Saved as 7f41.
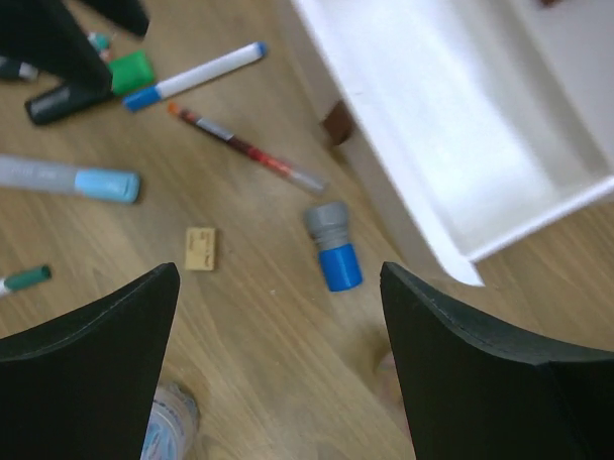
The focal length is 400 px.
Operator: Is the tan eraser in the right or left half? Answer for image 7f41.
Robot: left
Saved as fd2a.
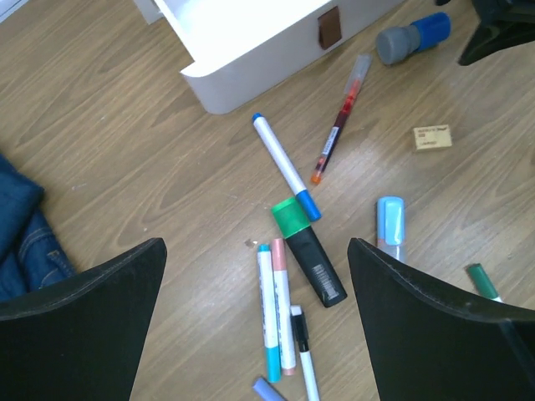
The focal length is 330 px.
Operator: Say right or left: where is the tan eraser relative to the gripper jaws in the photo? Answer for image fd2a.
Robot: right
